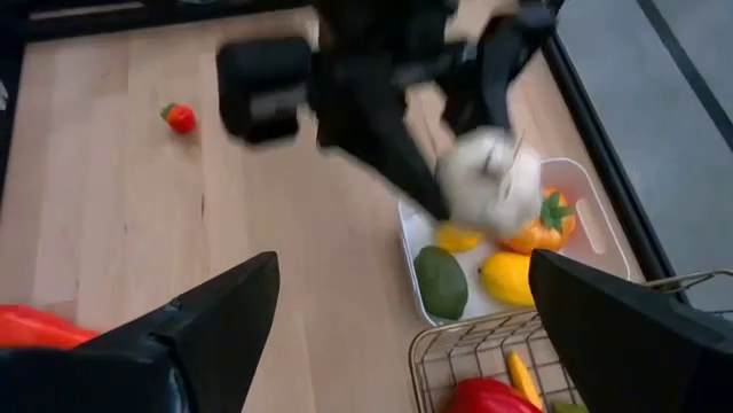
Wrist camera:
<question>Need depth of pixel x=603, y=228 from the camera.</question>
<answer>About 0.359 m from the camera.</answer>
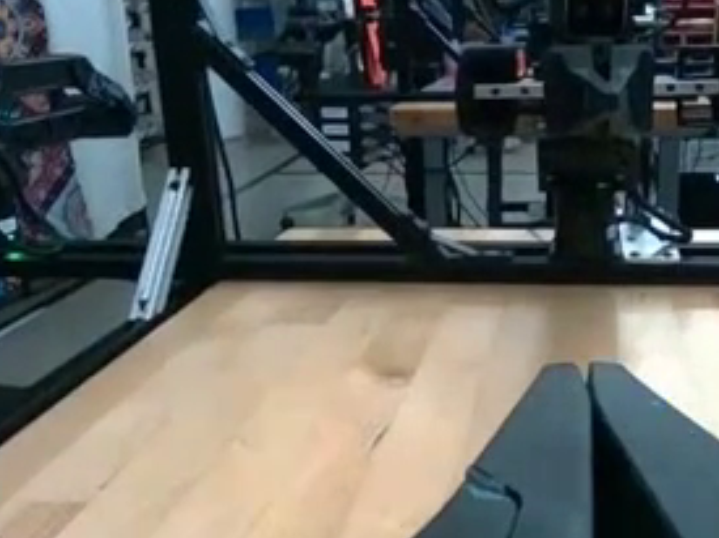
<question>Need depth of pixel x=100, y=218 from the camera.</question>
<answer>About 3.330 m from the camera.</answer>
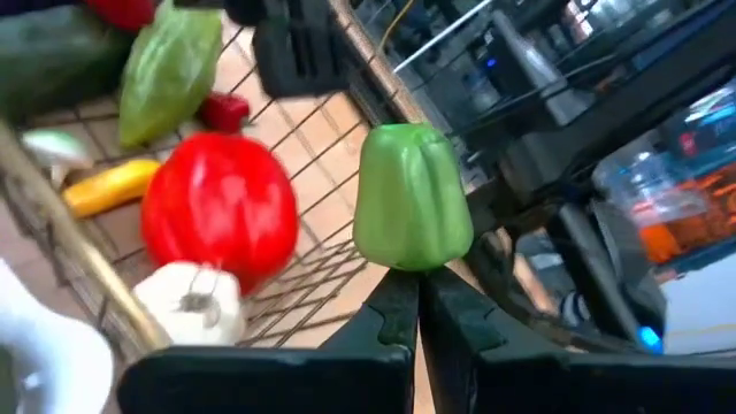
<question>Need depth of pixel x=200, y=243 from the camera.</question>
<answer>About 0.170 m from the camera.</answer>
